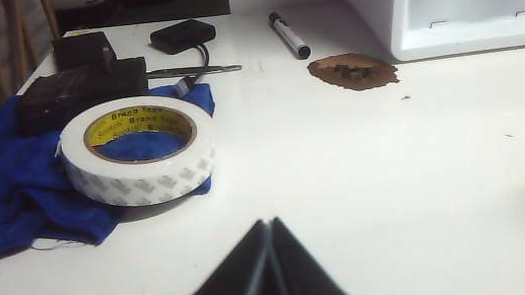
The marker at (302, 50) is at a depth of 54.5 centimeters.
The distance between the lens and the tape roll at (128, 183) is 30.4 centimeters.
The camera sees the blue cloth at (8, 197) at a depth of 33.8 centimeters.
